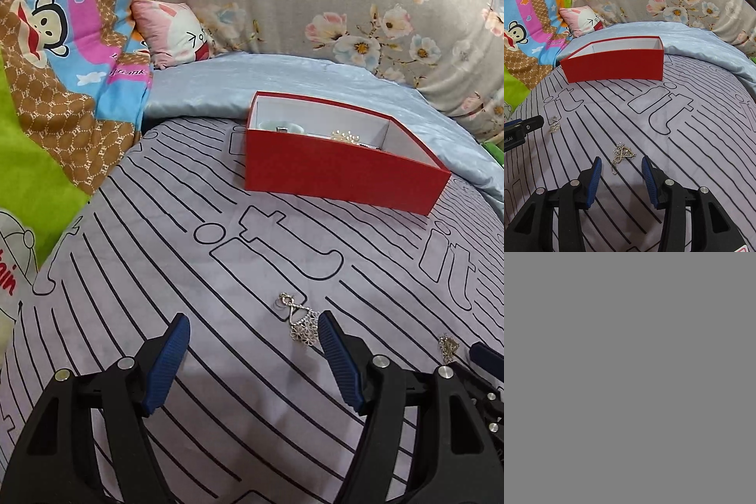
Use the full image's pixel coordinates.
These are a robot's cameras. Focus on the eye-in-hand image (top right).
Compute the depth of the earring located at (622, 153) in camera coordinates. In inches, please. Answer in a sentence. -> Along the camera's viewing axis, the earring located at (622, 153) is 5.5 inches out.
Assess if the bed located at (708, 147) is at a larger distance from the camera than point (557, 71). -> Nope.
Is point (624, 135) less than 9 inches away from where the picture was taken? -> Yep.
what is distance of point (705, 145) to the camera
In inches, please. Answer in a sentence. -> The depth of point (705, 145) is 5.2 inches.
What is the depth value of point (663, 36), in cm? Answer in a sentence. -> Point (663, 36) lies at roughly 40.1 centimetres from the camera.
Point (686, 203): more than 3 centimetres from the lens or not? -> Yep.
